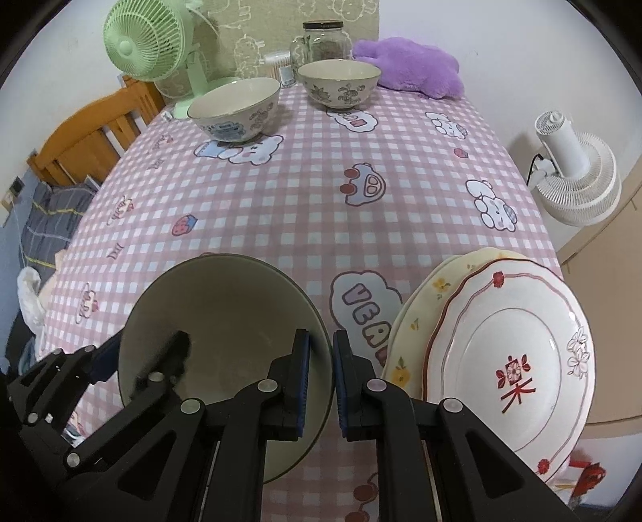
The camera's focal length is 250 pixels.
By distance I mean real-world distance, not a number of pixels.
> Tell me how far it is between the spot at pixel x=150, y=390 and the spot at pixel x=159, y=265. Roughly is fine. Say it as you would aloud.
seven inches
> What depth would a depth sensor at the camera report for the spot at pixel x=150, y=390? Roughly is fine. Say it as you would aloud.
three inches
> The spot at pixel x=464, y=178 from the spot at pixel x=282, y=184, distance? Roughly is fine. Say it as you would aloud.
eight inches
